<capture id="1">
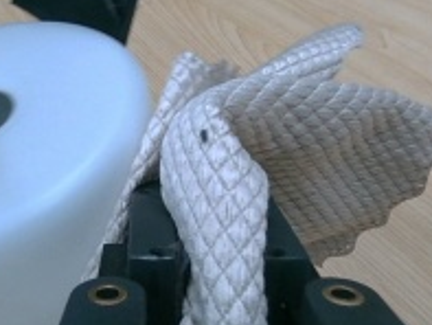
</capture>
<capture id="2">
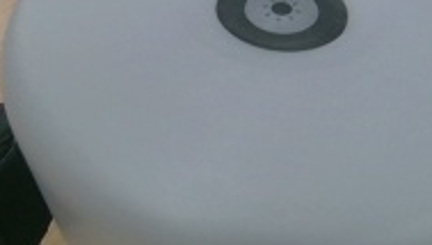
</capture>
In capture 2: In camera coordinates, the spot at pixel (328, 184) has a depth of 2 in.
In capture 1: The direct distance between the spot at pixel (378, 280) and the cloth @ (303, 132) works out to 5 in.
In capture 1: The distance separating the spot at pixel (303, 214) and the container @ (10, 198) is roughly 3 in.
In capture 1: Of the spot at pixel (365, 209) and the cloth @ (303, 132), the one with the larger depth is the spot at pixel (365, 209).
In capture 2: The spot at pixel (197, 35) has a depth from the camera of 2 in.
